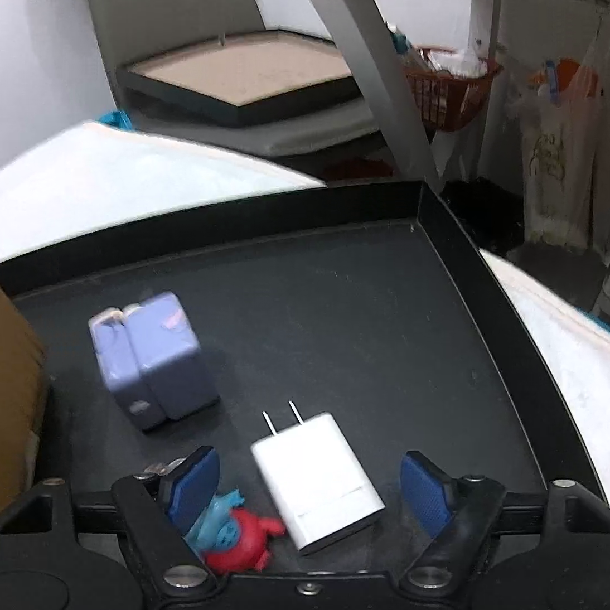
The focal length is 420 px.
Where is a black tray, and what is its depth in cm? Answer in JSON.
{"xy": [489, 282], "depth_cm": 19.3}
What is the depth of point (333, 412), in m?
0.184
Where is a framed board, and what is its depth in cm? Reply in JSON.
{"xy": [242, 79], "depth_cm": 55.3}
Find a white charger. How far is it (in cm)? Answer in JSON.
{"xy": [317, 483], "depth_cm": 14.5}
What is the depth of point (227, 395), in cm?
19.2
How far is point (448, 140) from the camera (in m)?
0.526
